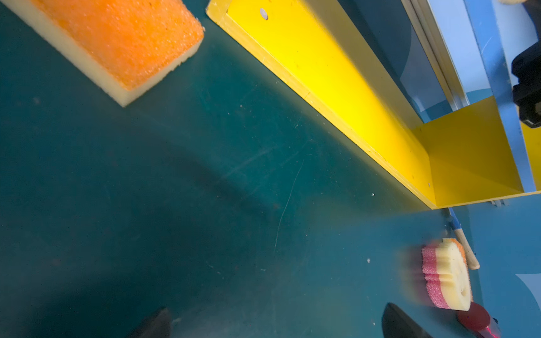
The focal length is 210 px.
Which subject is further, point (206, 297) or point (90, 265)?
point (206, 297)

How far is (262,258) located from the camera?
5.81 inches

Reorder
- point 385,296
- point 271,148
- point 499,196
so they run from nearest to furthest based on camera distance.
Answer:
point 271,148
point 385,296
point 499,196

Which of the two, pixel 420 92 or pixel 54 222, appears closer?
pixel 54 222

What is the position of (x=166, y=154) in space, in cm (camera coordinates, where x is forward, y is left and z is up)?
(12.9, 6.2, 0.7)

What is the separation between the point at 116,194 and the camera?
0.108m

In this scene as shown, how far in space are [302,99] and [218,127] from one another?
4.50 inches

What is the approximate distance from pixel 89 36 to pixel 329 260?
0.213m

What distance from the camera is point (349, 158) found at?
0.264 metres

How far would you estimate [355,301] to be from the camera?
19.9 centimetres

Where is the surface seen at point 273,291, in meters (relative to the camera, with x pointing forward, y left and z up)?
(0.146, -0.003, -0.084)

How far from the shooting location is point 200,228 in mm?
128

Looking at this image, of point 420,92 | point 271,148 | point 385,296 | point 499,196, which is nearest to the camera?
point 271,148

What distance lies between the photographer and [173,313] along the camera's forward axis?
10.6cm

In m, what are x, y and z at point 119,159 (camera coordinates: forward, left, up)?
(0.114, 0.079, 0.004)

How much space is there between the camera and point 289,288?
154mm

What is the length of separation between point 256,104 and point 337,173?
11.6 centimetres

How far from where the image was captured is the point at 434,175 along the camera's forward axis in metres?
0.433

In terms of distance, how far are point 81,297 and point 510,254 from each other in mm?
952

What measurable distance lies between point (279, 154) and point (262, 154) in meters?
0.020

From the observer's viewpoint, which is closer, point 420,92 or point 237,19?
point 237,19

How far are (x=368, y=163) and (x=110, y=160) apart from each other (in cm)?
28.6

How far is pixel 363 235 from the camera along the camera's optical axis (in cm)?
23.9
